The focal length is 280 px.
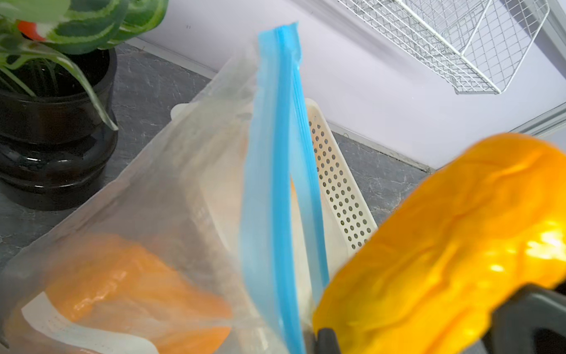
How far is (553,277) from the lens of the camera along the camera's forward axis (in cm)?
8.2

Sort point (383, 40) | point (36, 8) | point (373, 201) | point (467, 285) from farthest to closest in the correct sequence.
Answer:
point (373, 201)
point (383, 40)
point (36, 8)
point (467, 285)

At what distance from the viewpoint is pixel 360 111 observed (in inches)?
25.02

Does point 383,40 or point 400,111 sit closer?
point 383,40

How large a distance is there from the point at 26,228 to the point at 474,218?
389 mm

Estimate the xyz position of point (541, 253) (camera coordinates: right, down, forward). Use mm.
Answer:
(81, 23, 80)

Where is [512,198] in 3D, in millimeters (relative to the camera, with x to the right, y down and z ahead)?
(73, 6, 82)

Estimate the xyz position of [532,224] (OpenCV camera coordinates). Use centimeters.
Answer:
(7.7, 1.4, 7.8)

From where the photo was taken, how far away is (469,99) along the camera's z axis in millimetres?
611

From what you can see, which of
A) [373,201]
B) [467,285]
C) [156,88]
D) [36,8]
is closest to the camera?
[467,285]

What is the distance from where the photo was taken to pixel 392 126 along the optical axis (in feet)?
2.238

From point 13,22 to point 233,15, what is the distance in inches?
14.36

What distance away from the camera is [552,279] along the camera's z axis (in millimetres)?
82

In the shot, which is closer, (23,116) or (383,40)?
(23,116)

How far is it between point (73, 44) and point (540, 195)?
0.208 m

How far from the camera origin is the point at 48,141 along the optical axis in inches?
8.95

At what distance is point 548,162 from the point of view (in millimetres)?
83

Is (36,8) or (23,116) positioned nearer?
(36,8)

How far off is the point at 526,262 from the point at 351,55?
0.498 metres

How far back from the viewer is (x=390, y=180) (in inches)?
26.69

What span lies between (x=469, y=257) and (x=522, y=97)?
29.59 inches

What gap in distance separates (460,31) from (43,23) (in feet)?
1.687

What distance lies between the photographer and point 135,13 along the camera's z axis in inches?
6.75
